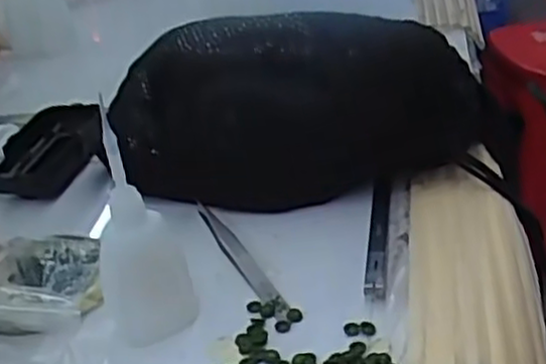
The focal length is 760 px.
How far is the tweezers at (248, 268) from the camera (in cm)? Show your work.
Edge pixels: (198, 202), (287, 319)
Real span across the line of sight ~ 8.5 cm
Span in pixels = sqrt((287 - 198)**2 + (319 - 202)**2) = 147 px
Depth = focal length * real span / span in pixels = 760 * 8.5 / 147 = 43.9 cm
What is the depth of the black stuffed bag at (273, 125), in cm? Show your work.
Edge pixels: (109, 125), (484, 97)
Real span across the line of sight ~ 24.4 cm
Span in pixels = sqrt((484 - 109)**2 + (125 - 97)**2) = 376 px
Depth = focal length * real span / span in pixels = 760 * 24.4 / 376 = 49.3 cm
